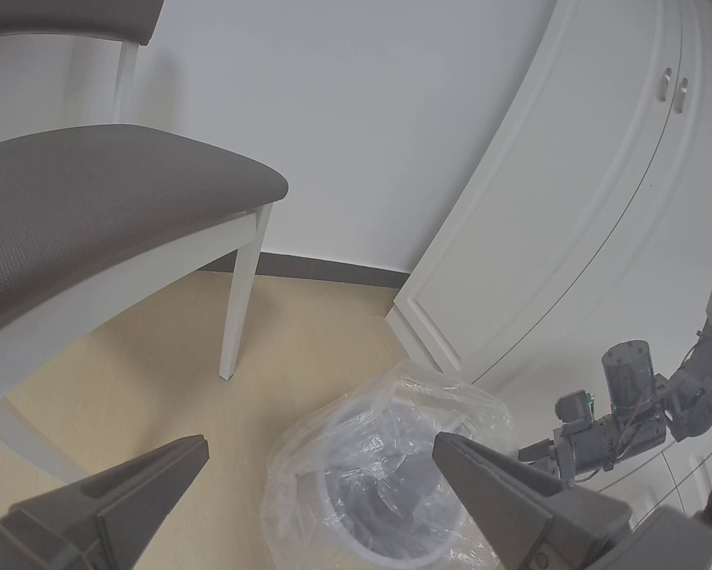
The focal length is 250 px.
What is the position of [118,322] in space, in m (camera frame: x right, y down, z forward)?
(-0.570, 0.075, 0.434)

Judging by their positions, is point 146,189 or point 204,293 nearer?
point 146,189

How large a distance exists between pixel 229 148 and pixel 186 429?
66.5 centimetres

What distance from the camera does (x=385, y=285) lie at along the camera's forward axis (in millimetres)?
1171

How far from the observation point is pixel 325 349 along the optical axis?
2.295 ft

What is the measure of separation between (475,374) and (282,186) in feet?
2.119

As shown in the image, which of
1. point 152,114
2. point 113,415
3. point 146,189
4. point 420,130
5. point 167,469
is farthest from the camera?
point 420,130

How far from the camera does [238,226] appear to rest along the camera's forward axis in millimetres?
267

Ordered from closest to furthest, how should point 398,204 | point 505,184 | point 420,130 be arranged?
point 505,184 → point 420,130 → point 398,204

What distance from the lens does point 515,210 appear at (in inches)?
23.08

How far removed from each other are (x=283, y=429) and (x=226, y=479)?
0.514ft

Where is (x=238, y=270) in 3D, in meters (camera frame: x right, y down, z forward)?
(-0.170, -0.024, 0.340)

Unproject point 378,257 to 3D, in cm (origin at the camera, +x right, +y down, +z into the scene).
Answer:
(9.4, -11.4, 104.8)

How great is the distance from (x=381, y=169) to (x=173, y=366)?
0.817m

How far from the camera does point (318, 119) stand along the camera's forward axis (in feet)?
2.010

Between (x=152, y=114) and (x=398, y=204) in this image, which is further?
(x=398, y=204)

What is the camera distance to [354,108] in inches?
24.88

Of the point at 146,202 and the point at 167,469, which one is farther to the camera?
the point at 146,202

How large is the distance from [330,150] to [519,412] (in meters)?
0.853

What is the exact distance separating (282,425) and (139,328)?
16.33 inches

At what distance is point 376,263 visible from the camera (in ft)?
3.491

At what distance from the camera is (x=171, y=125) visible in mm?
450

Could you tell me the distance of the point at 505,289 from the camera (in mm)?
597
